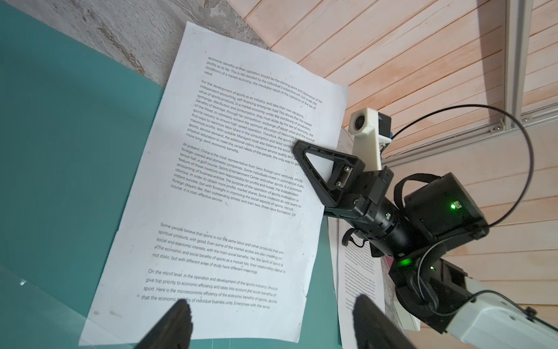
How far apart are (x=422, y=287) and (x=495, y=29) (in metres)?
0.53

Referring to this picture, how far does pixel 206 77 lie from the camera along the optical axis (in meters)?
0.27

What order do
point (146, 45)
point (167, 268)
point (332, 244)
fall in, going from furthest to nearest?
point (332, 244)
point (146, 45)
point (167, 268)

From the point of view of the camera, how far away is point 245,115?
0.27 meters

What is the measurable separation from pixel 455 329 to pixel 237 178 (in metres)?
0.31

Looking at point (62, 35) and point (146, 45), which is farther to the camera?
point (146, 45)

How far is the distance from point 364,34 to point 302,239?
0.44 metres

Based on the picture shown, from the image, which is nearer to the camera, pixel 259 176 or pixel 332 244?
pixel 259 176

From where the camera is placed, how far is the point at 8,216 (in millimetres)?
141

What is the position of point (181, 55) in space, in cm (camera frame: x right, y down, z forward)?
(-11.9, -13.4, 27.7)

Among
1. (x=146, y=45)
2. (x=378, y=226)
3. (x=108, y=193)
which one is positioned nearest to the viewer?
(x=108, y=193)

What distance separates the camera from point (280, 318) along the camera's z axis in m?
0.27

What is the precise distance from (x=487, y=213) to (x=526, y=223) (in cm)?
7.9

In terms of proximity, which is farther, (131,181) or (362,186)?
(362,186)

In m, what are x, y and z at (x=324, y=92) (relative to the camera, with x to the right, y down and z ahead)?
(0.058, -0.100, 0.304)

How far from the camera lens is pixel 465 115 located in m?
0.71

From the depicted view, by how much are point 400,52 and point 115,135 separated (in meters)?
0.58

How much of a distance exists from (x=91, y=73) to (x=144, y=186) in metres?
0.10

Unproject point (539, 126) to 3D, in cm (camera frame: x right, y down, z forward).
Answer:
(74.0, -12.7, 68.0)

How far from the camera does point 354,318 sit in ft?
0.31

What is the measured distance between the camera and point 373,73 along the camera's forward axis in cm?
57.5

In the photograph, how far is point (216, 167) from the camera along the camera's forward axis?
251 millimetres

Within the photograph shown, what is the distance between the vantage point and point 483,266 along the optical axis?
0.67 m
